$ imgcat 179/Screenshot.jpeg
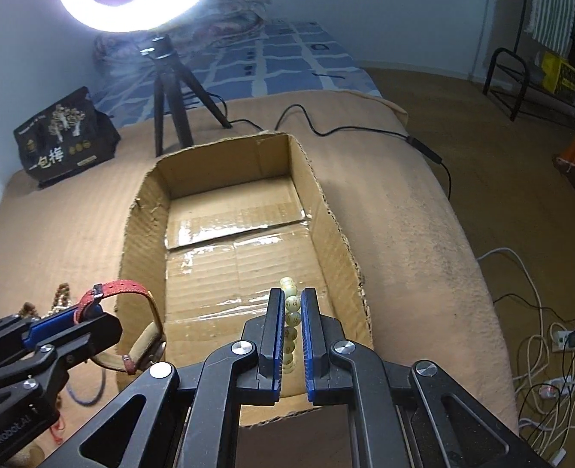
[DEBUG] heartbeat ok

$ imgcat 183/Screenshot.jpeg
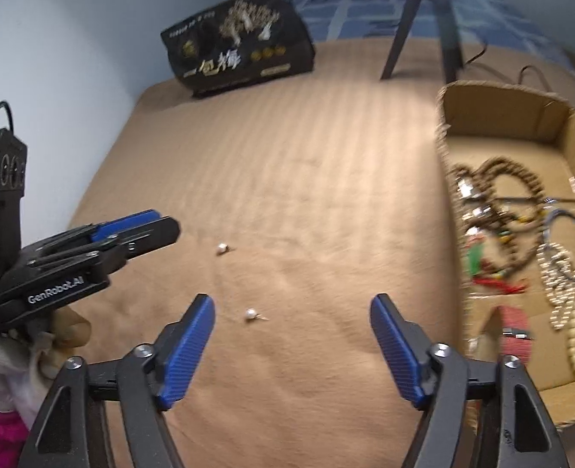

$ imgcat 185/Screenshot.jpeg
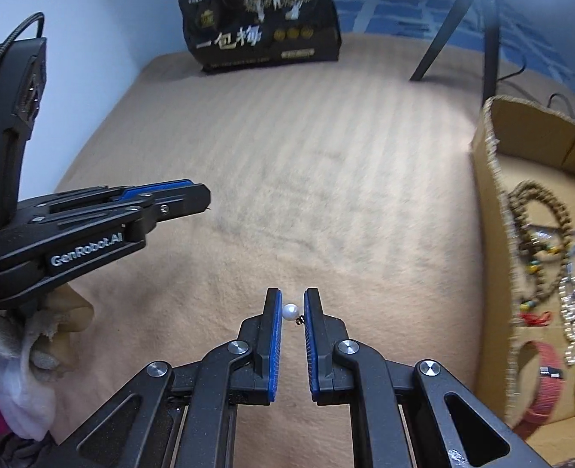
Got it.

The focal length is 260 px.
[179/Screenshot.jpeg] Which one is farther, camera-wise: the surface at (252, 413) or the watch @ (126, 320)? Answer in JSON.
{"answer": "watch @ (126, 320)"}
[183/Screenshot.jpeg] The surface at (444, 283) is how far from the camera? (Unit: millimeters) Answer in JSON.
{"answer_mm": 171}
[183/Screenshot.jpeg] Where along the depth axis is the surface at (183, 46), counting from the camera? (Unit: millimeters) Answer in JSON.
{"answer_mm": 335}
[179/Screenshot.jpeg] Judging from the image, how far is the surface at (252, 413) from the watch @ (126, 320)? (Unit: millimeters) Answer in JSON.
{"answer_mm": 117}
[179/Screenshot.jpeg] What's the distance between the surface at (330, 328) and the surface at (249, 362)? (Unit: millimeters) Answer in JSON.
{"answer_mm": 34}
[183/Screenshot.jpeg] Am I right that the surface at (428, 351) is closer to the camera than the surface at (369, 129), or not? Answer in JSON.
{"answer": true}
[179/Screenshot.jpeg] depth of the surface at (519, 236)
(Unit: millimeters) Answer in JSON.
{"answer_mm": 595}
